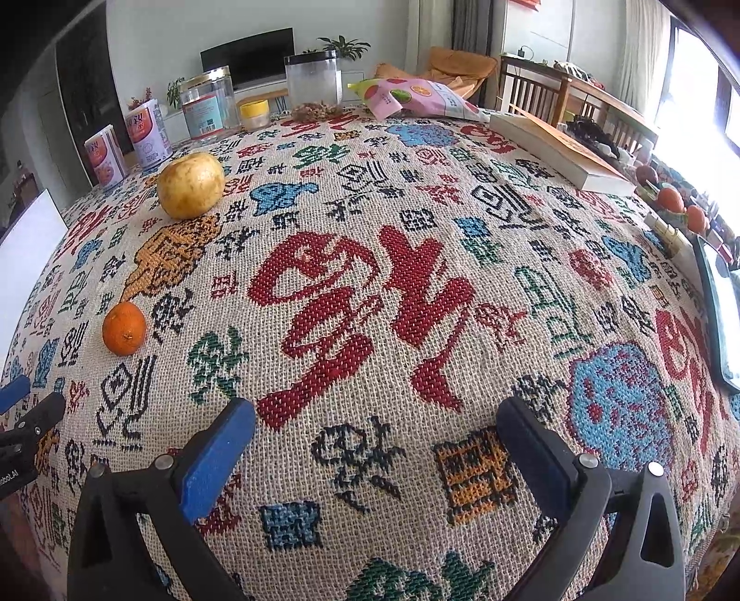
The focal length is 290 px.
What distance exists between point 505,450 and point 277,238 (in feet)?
0.57

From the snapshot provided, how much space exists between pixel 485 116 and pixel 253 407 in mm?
496

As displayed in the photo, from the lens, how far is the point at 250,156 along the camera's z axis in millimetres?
274

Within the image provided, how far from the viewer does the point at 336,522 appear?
8.4 cm

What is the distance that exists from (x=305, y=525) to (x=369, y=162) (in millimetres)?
270

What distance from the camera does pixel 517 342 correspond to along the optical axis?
0.13 metres

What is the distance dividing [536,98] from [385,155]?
1.97 m

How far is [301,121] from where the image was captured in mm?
350

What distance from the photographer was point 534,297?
144 mm

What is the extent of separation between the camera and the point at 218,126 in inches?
12.64

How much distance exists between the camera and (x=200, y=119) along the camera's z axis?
29.6cm

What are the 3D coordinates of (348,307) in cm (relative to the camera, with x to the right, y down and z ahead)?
(-1.3, -0.5, 14.1)

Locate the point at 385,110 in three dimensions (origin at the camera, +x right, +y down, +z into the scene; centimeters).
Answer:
(1.6, -28.4, 31.5)

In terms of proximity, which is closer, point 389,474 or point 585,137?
point 389,474

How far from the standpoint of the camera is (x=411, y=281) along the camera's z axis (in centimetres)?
15.0

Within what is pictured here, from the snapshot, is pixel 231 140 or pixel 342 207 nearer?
pixel 342 207

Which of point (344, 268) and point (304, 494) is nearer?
point (304, 494)

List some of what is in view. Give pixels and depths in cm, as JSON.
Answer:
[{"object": "pink snack bag", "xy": [416, 100], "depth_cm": 31.4}, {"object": "thick book", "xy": [560, 150], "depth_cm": 24.1}]
